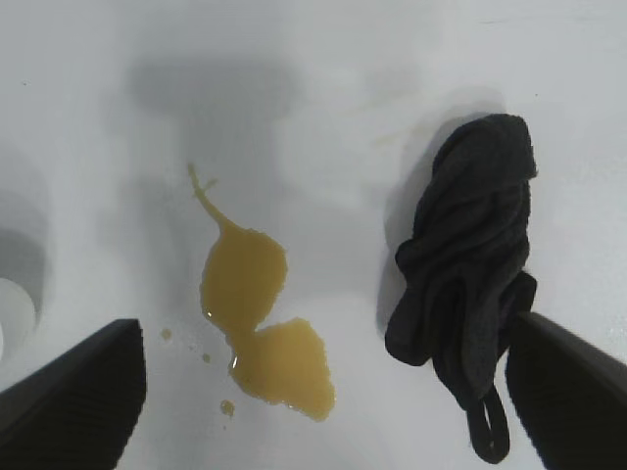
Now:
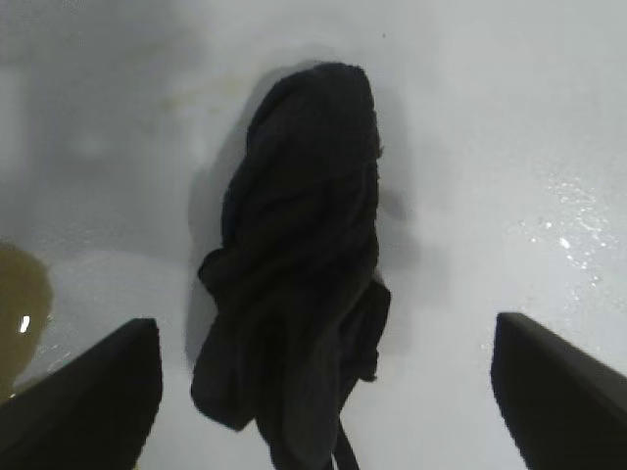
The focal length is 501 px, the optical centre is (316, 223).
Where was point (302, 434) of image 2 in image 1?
[473, 360]
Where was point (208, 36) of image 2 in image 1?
[407, 98]
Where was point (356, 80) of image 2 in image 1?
[518, 125]
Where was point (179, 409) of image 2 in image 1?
[367, 359]
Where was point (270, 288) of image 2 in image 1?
[451, 263]
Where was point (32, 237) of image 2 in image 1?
[278, 229]
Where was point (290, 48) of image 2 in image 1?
[465, 104]
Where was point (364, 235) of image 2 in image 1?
[519, 234]
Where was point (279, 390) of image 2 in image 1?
[457, 329]
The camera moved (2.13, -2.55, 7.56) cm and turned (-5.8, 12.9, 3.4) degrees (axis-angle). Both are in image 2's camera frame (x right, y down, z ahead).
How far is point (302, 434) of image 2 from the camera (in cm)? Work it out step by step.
In image 1: (473, 360)
Lens distortion: small
Without the rotation = (473, 360) rotated by (5.8, -12.9, -3.4) degrees = (359, 296)
Shift in y = 296 - 434 = -138 px
Pixels from centre = 296 - 223 = 73 px
Depth = (focal length * move down - pixels from centre * move ahead) / shift = (501 * (-2.55) - 73 * 7.56) / (-138) = (-1277.55 - 551.88) / (-138) = -1829.43 / (-138) = 13.3 cm
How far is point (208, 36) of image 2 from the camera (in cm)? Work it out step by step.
In image 1: (407, 98)
Lens distortion: small
Without the rotation = (407, 98) rotated by (5.8, -12.9, -3.4) degrees = (285, 43)
Shift in x = 285 - 208 = 77 px
Pixels from centre = 285 - 316 = -31 px
Depth = (focal length * move right - pixels from centre * move ahead) / shift = (501 * 2.13 - (-31) * 7.56) / 77 = (1067.13 - (-234.36)) / 77 = 1301.49 / 77 = 16.9 cm
